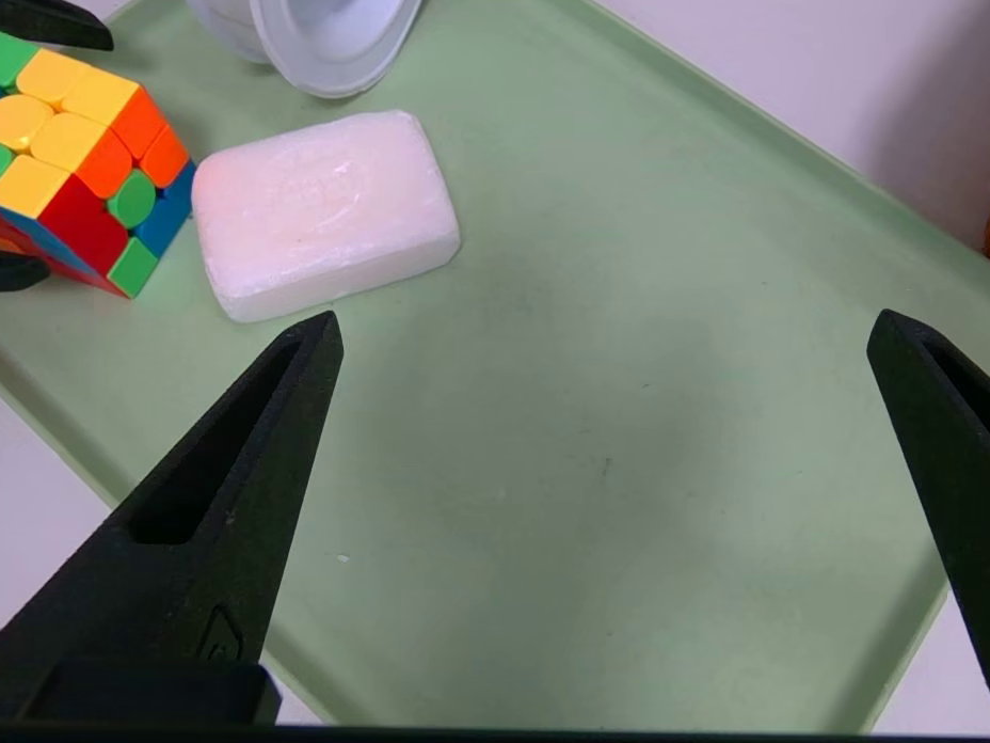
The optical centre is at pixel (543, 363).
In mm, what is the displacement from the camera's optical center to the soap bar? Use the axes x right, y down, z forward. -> (-76, -54, 238)
